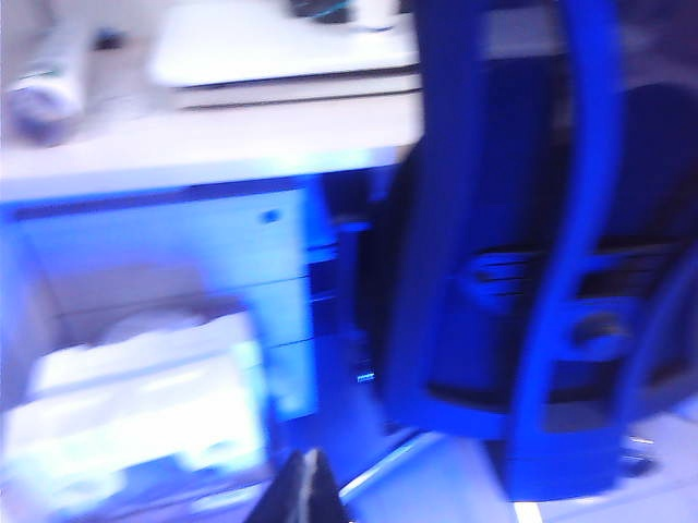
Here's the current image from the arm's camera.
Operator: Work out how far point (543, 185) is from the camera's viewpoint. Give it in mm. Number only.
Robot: 476
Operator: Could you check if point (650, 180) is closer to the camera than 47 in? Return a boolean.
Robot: true
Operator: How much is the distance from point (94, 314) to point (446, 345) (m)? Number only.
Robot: 0.598
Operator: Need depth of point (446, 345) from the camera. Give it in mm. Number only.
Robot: 610
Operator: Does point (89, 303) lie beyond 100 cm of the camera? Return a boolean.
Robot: false
